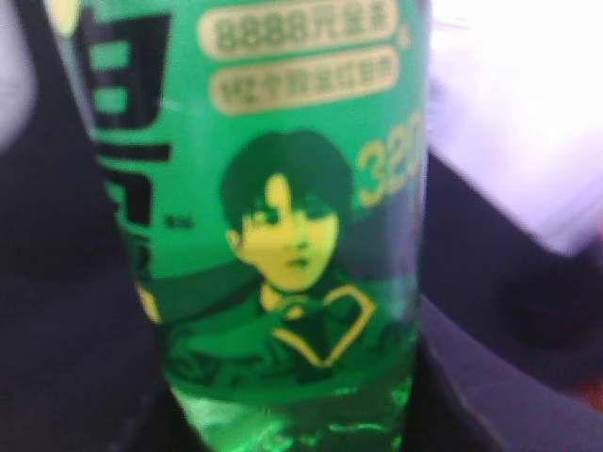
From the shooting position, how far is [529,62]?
368 mm

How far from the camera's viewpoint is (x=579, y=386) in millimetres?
311

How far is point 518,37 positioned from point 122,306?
0.348 metres

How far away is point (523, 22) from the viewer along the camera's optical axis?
1.185 ft

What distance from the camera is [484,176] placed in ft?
1.400

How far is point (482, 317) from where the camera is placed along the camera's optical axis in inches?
12.77

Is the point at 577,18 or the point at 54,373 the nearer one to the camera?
the point at 54,373

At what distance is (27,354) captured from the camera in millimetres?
237

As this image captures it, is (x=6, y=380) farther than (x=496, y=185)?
No

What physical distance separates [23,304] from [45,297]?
0.011 m

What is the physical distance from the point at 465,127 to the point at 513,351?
206 mm

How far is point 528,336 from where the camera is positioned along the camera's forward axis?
0.322 meters

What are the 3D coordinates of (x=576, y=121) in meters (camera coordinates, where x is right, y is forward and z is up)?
(0.211, 0.361, 0.068)

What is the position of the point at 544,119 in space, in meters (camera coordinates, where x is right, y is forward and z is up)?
(0.195, 0.377, 0.073)

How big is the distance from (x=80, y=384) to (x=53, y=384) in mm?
13

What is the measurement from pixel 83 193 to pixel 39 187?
0.025m

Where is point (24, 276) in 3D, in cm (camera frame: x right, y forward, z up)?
(-15.4, 25.9, -3.7)

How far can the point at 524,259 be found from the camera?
36.6cm

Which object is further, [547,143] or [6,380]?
[547,143]

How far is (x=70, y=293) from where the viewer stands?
0.259 meters
